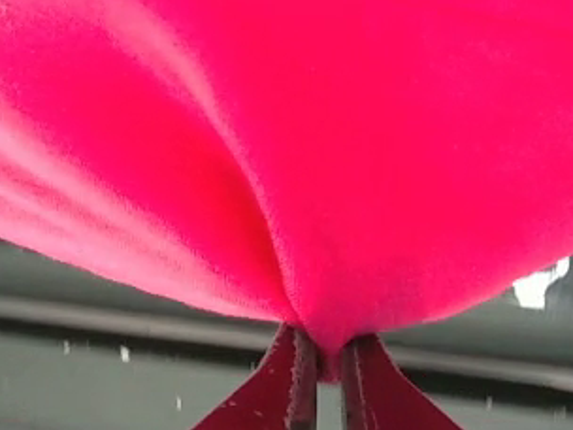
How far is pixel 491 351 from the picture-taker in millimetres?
234

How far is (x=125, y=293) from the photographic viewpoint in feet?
0.877

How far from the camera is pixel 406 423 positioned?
0.288 ft

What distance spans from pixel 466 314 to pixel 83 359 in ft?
0.490

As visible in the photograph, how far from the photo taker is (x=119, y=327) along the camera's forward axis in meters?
0.278

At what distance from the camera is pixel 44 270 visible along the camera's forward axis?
27.3cm

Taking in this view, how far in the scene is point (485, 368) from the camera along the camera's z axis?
0.780 ft

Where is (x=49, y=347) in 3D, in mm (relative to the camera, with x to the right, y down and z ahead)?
(-91, 52, 292)

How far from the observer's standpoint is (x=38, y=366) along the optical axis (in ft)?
0.981

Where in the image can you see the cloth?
(332,21)

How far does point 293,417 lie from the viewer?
99mm

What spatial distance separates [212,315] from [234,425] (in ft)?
0.579

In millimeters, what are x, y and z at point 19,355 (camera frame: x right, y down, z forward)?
(-106, 56, 300)
